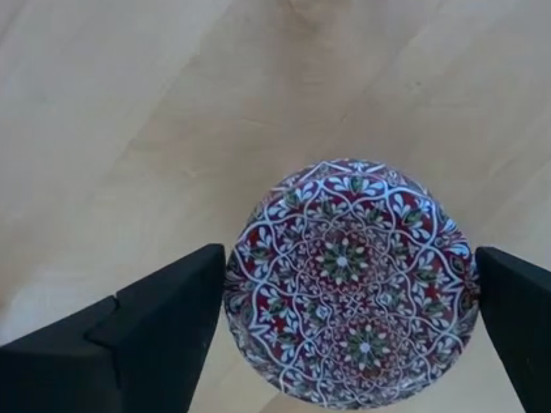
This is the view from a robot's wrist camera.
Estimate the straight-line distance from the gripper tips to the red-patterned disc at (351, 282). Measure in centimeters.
Around 1 centimeter, I'd say.
